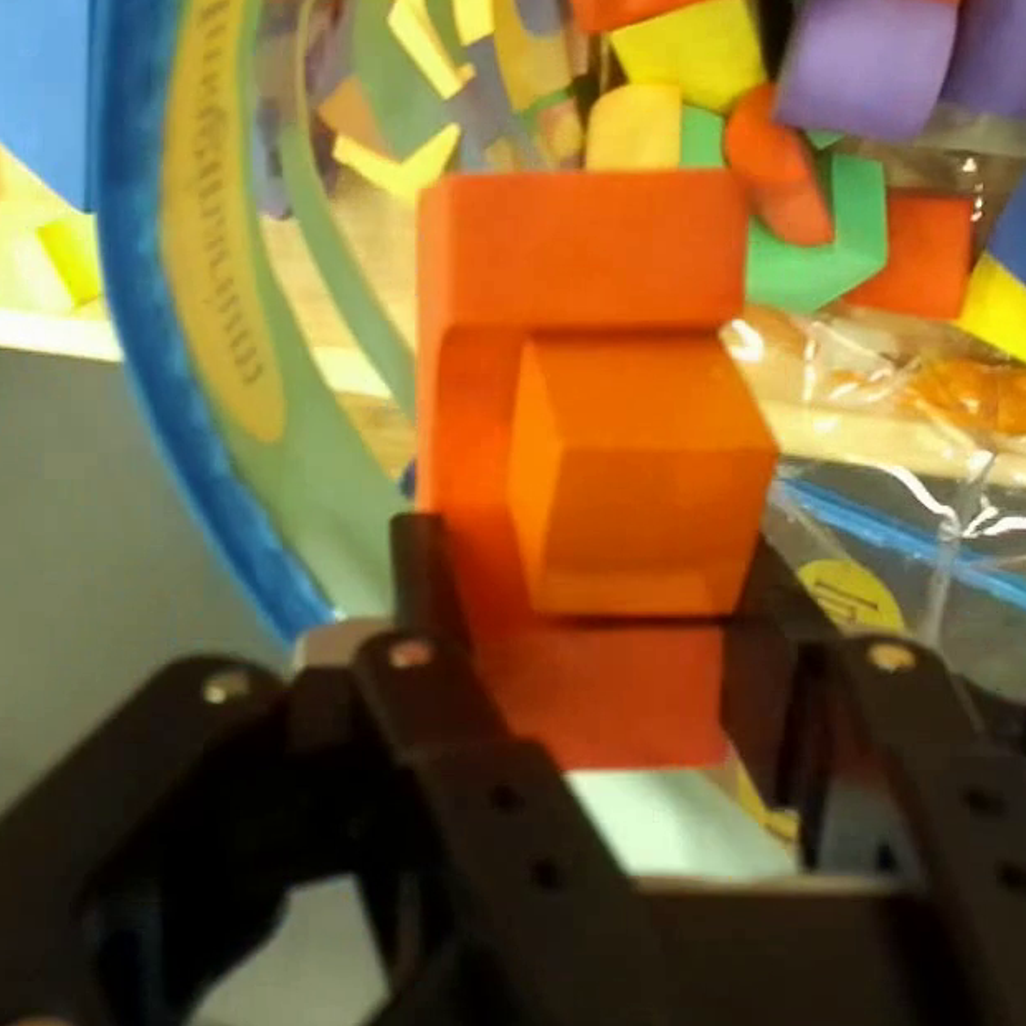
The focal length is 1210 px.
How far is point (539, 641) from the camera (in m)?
0.148
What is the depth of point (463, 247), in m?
0.144
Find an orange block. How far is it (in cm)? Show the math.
Position in the image: (769, 157)
Endpoints: (739, 102), (818, 245)
Apparent size = √((818 − 739)² + (245 − 102)²) = 163 px
Real size ≈ 4.8 cm
Distance = focal length × real size ÷ apparent size = 1210 × 4.8 ÷ 163 = 35.6 cm
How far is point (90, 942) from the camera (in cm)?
8.7
